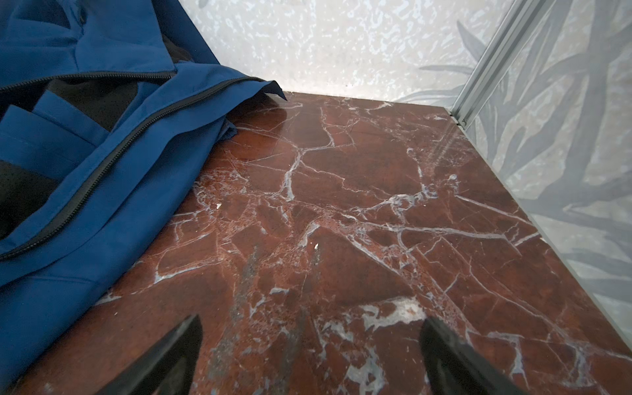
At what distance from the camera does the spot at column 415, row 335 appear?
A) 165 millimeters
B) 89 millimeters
A
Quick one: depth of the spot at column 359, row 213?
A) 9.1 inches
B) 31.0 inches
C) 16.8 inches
A
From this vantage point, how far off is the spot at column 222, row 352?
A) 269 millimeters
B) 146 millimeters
B
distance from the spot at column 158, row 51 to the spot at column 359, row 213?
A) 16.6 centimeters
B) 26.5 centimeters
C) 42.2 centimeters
B
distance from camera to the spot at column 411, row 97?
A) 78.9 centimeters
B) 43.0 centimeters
B
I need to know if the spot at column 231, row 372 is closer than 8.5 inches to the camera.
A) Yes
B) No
A
